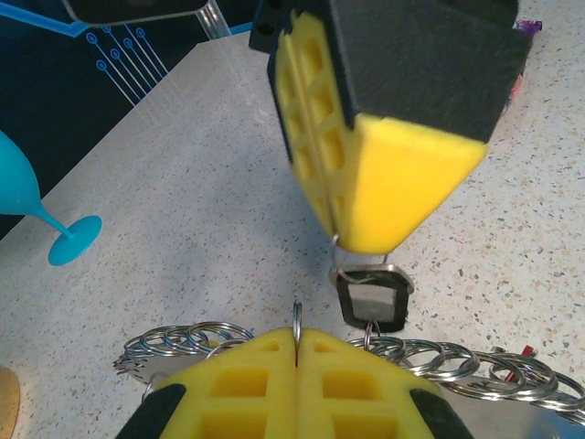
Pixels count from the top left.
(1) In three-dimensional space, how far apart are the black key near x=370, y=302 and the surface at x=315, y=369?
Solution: ~5.4 centimetres
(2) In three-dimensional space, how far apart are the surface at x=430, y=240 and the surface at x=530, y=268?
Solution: ~6.0 centimetres
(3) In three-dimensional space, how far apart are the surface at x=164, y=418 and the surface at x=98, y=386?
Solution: ~27.2 centimetres
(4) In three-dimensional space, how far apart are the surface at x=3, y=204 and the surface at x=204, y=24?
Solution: ~60.3 centimetres
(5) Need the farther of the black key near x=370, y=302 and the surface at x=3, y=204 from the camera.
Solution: The surface at x=3, y=204
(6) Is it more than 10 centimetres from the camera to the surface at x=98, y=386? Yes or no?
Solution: Yes
